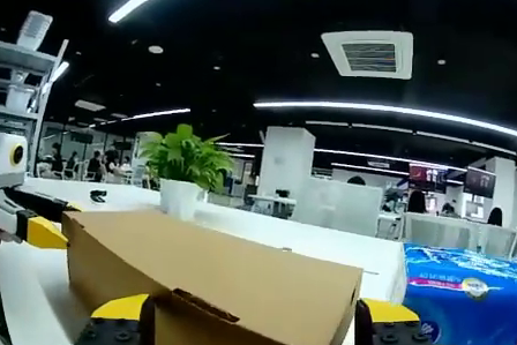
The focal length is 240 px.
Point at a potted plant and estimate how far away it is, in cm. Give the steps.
Location: (187, 163)
Endpoints: (159, 180), (228, 154)
Span in pixels = √((228 - 159)² + (180 - 154)²) = 74 px
True span ≈ 27.8 cm
Depth = focal length · true span / span in pixels = 240 · 27.8 / 74 = 90.2 cm
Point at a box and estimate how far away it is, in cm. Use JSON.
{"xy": [254, 316], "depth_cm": 10.4}
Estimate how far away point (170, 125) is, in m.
5.176
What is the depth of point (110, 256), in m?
0.156
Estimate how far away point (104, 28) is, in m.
2.290
